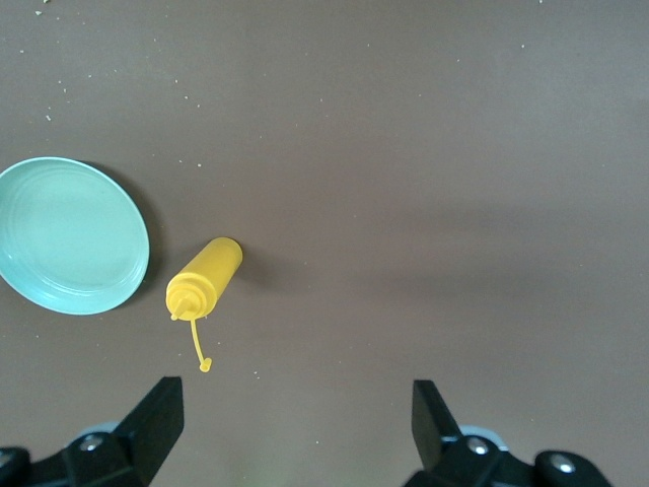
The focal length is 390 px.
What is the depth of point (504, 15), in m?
0.427
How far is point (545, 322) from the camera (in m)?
0.535
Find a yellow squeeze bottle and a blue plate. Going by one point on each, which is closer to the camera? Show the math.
Yellow squeeze bottle: pixel (195, 289), depth ≈ 36.3 cm
Blue plate: pixel (73, 232), depth ≈ 49.0 cm
Comparison: 36.3 < 49.0
Closer to the camera: yellow squeeze bottle
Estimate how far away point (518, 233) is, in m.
0.498
